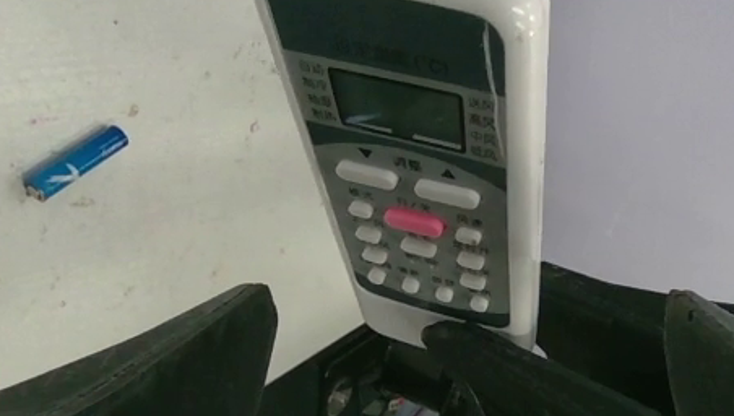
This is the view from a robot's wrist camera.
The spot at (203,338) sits 0.12m from the camera.
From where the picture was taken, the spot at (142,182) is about 0.35m away.
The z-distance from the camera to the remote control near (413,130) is 0.14m.
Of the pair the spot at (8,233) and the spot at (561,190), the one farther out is the spot at (561,190).
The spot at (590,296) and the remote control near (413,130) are 0.09m apart.
